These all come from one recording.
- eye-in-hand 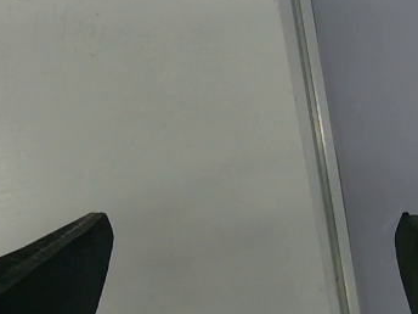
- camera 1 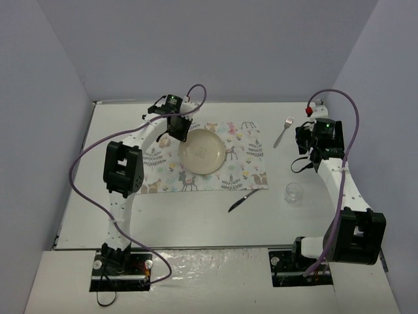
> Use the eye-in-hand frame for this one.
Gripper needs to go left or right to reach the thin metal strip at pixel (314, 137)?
right
